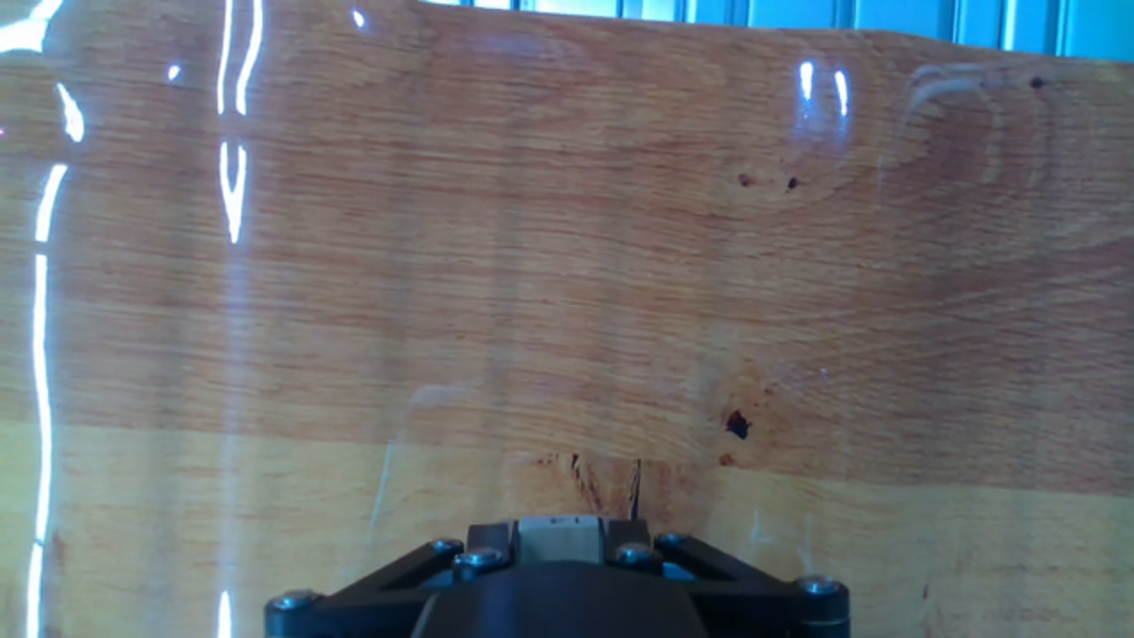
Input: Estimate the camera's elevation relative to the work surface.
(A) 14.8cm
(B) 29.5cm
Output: B
